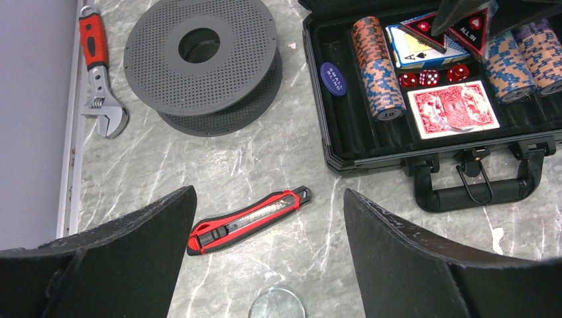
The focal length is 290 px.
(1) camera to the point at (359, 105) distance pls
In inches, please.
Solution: 14.5 in.
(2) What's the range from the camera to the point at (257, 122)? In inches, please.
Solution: 15.4 in.
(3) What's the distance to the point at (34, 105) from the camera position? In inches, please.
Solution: 16.3 in.
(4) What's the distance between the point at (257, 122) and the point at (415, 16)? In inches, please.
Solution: 10.1 in.
